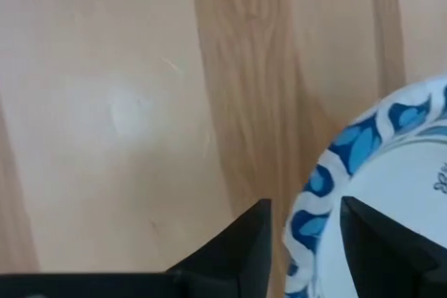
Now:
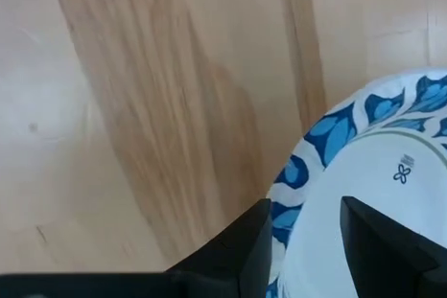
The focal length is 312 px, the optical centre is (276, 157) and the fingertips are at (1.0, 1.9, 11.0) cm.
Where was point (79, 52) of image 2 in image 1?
[207, 83]
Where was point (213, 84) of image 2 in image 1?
[309, 114]
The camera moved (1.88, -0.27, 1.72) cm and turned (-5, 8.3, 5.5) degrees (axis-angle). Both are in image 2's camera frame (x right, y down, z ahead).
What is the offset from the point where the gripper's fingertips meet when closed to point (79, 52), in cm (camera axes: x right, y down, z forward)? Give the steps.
Same point in image 1: (207, 83)
Lens distortion: small
Corrected for the turn = (207, 83) rotated by (5, -8.3, -5.5) degrees = (147, 59)
Disparity in x = 147 - 79 = 68 px
Pixels from centre = 147 - 276 = -129 px
Depth = (focal length * move right - pixels from centre * move ahead) / disparity = (312 * 1.88 - (-129) * 1.72) / 68 = (586.56 - (-221.88)) / 68 = 808.44 / 68 = 11.9 cm
Right of the camera = (x - centre x) * depth / focal length = (79 - 276) * 11.9 / 312 = -7.5 cm
Down from the camera = (y - centre y) * depth / focal length = (52 - 157) * 11.9 / 312 = -4.0 cm
From the fingertips = (right, down, depth) - fingertips = (-7.5, -4.0, 11.9) - (1.0, 1.9, 11.0) = (-8.5, -5.9, 0.9) cm
If I closed now, would that point be between the fingertips? no
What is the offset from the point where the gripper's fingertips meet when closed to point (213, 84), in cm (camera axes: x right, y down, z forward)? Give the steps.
Same point in image 1: (309, 114)
Lens distortion: small
Corrected for the turn = (309, 114) rotated by (5, -8.3, -5.5) degrees = (258, 85)
Disparity in x = 258 - 213 = 45 px
Pixels from centre = 258 - 276 = -18 px
Depth = (focal length * move right - pixels from centre * move ahead) / disparity = (312 * 1.88 - (-18) * 1.72) / 45 = (586.56 - (-30.96)) / 45 = 617.52 / 45 = 13.7 cm
Right of the camera = (x - centre x) * depth / focal length = (213 - 276) * 13.7 / 312 = -2.8 cm
Down from the camera = (y - centre y) * depth / focal length = (84 - 157) * 13.7 / 312 = -3.2 cm
From the fingertips = (right, down, depth) - fingertips = (-2.8, -3.2, 13.7) - (1.0, 1.9, 11.0) = (-3.8, -5.1, 2.7) cm
If I closed now, would that point be between the fingertips? no
